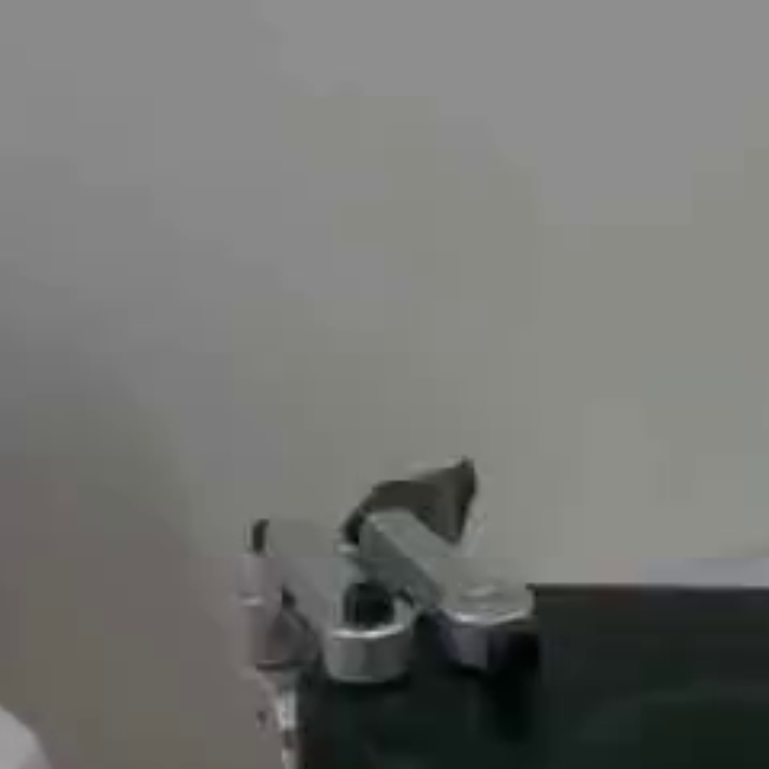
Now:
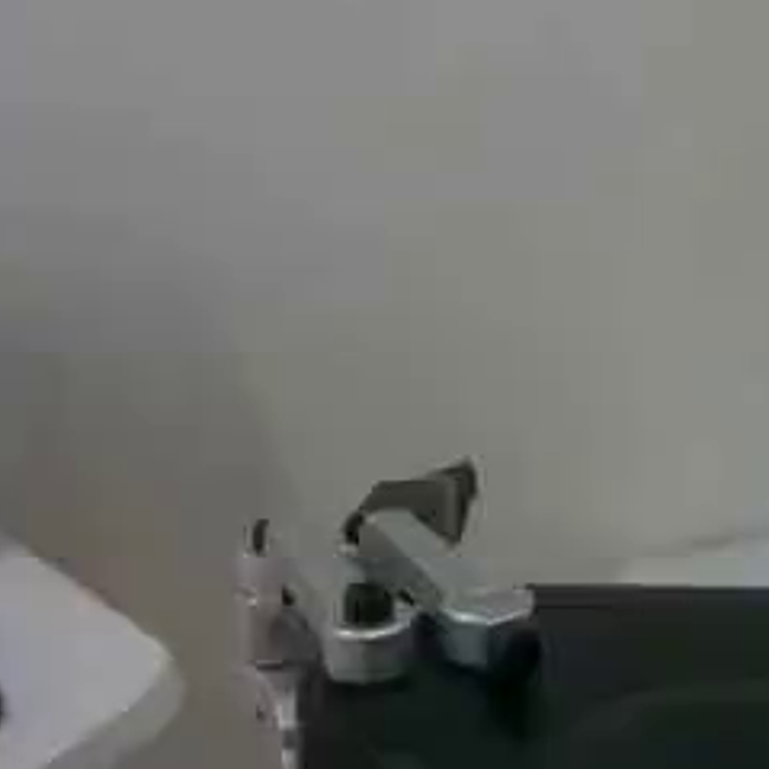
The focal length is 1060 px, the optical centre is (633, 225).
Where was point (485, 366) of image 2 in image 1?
[391, 420]
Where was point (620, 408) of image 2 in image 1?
[528, 458]
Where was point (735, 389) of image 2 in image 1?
[642, 435]
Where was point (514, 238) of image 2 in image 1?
[416, 291]
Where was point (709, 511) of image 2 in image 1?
[622, 558]
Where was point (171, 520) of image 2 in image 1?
[70, 590]
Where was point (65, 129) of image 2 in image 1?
out of view
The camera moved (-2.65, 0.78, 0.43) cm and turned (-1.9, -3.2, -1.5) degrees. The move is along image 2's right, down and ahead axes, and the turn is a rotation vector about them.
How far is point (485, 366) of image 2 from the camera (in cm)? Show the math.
Same point in image 1: (391, 420)
Lens distortion: small
Corrected for the turn = (391, 420) rotated by (1.9, 3.2, 1.5) degrees = (449, 376)
Parallax in x = 449 - 485 = -36 px
Pixels from centre = 449 - 633 = -184 px
Depth = (focal length * move right - pixels from centre * move ahead) / parallax = (1060 * (-2.65) - (-184) * 0.43) / (-36) = (-2809 - (-79.12)) / (-36) = -2729.88 / (-36) = 75.8 cm
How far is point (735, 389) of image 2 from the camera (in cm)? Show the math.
Same point in image 1: (642, 435)
Lens distortion: small
Corrected for the turn = (642, 435) rotated by (1.9, 3.2, 1.5) degrees = (696, 400)
Parallax in x = 696 - 735 = -39 px
Pixels from centre = 696 - 633 = 63 px
Depth = (focal length * move right - pixels from centre * move ahead) / parallax = (1060 * (-2.65) - 63 * 0.43) / (-39) = (-2809 - 27.09) / (-39) = -2836.09 / (-39) = 72.7 cm
